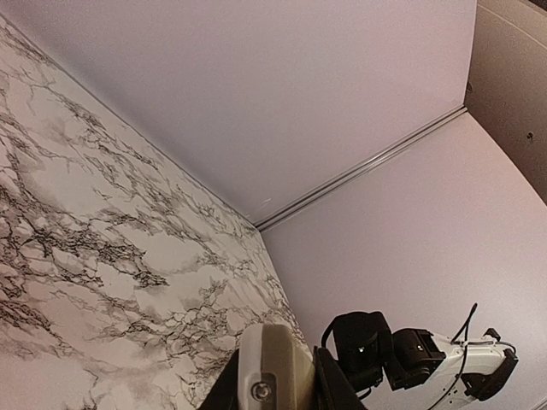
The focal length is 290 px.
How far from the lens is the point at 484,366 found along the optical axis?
357 mm

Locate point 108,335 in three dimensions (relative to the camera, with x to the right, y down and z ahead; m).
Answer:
(-0.170, 0.123, 0.234)

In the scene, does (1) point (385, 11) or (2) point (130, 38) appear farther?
(1) point (385, 11)

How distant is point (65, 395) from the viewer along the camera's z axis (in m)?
0.153

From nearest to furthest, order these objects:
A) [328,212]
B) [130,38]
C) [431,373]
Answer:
1. [431,373]
2. [130,38]
3. [328,212]

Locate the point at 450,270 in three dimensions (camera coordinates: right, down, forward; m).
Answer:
(0.526, 0.181, 0.764)

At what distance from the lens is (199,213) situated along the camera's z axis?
24.21 inches

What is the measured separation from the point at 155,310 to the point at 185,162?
44.5 centimetres

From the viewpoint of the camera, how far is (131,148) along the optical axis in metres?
0.470

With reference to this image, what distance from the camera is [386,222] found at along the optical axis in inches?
35.66

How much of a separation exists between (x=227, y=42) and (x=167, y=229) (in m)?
0.367

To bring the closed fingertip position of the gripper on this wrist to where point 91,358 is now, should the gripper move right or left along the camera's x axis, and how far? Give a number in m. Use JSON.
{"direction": "left", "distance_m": 0.171}

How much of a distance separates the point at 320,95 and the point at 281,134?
14.8 cm

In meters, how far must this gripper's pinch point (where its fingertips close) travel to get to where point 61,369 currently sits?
0.208

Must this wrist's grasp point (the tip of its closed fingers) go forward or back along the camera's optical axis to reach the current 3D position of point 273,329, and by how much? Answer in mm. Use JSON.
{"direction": "back", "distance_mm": 19}

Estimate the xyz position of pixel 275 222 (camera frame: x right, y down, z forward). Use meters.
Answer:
(-0.012, 0.042, 1.047)

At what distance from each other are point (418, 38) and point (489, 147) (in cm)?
51.3

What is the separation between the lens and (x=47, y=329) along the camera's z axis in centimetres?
17.4

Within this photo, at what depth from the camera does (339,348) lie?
31.5cm

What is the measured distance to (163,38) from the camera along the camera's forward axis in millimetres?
428

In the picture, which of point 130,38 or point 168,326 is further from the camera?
point 130,38

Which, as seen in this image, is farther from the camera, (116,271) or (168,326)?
(168,326)

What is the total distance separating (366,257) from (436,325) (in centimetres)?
31.3

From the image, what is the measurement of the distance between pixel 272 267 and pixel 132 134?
23.56 inches

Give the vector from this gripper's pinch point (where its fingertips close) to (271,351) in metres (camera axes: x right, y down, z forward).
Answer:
(-0.003, -0.017, -0.025)

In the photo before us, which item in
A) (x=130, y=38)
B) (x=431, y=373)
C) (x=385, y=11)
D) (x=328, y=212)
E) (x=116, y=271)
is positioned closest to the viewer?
(x=116, y=271)

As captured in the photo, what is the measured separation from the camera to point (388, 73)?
0.698 m
